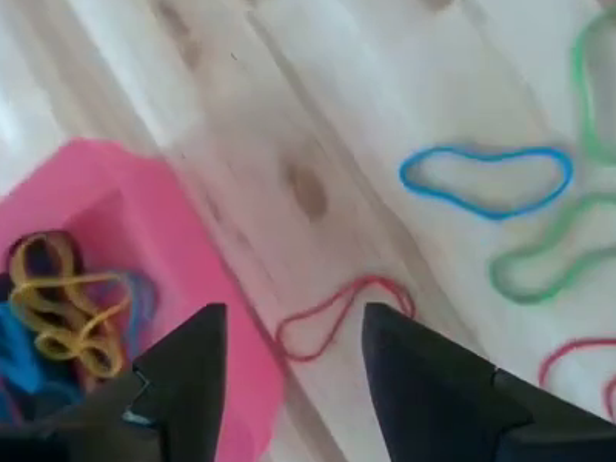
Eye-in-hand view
depth excess of the point at (79, 191) over the point at (573, 74) (centimeters) = 6
nearest to cam (the point at (553, 370)|the point at (502, 381)) = point at (502, 381)
closest to lens, the point at (281, 433) or the point at (558, 42) = point at (558, 42)
Euclidean distance the point at (553, 370) to the point at (558, 42) (centimeters) = 15
3D distance between the point at (502, 381) and the point at (281, 433) (centimeters) = 25
depth at the point at (13, 103) (centimeters) = 32
